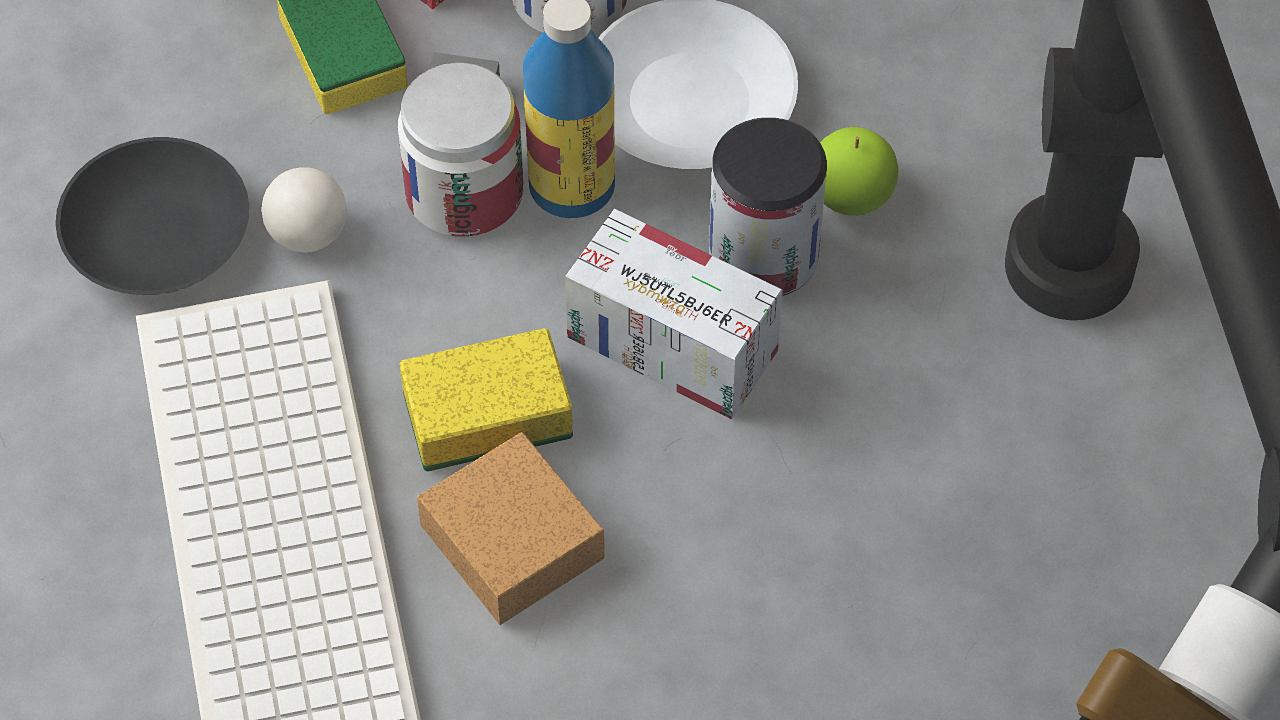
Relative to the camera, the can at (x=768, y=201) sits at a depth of 188 centimeters.
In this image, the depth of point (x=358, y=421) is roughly 191 centimeters.
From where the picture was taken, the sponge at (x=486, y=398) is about 189 centimeters away.
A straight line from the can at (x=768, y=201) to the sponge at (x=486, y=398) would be 22 centimeters long.
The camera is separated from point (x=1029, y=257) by 195 centimeters.
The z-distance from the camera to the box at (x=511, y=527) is 184 centimeters.
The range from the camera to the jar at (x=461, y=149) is 192 centimeters.
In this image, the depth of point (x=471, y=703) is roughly 181 centimeters.
